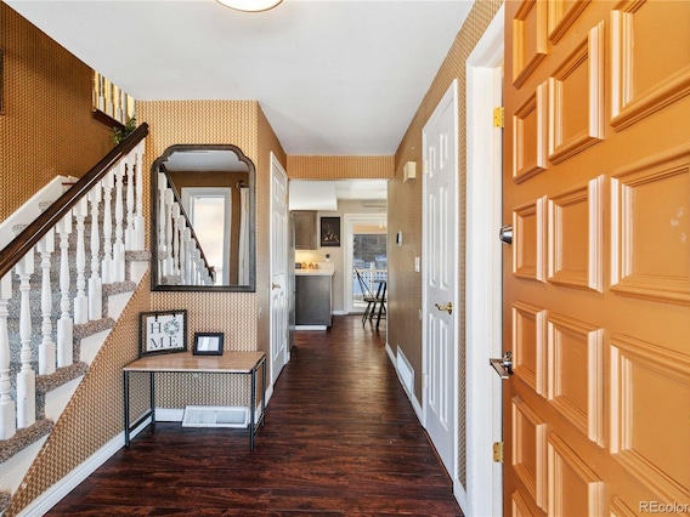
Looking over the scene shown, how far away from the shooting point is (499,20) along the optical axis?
4.59 ft

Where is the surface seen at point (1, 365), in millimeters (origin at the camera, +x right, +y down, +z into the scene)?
(-1502, 470, 1520)

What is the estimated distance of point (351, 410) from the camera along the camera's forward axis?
2906mm

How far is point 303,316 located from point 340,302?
6.18 feet

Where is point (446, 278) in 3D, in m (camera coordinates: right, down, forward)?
(0.58, 0.12, 2.12)

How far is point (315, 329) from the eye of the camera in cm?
604

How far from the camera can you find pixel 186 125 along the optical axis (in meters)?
2.69

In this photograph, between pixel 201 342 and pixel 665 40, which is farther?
pixel 201 342

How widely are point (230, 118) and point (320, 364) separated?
108 inches

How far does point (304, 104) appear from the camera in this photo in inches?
109

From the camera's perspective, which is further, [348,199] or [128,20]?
[348,199]

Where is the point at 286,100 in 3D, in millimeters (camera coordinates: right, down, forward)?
(-442, -1174, 2670)

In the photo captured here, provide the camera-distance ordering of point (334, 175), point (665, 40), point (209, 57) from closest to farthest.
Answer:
point (665, 40), point (209, 57), point (334, 175)

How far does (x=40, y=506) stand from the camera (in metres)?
1.71

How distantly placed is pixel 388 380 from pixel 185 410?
188 centimetres

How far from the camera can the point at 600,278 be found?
0.67m

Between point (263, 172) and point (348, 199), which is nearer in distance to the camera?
point (263, 172)

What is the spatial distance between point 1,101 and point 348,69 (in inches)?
90.8

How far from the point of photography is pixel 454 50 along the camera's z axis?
1.94m

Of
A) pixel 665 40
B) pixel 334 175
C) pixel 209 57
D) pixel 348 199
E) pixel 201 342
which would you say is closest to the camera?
pixel 665 40

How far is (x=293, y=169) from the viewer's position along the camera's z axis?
4.24 m

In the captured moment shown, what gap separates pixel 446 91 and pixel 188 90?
5.70 feet

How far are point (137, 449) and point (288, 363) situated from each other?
76.8 inches
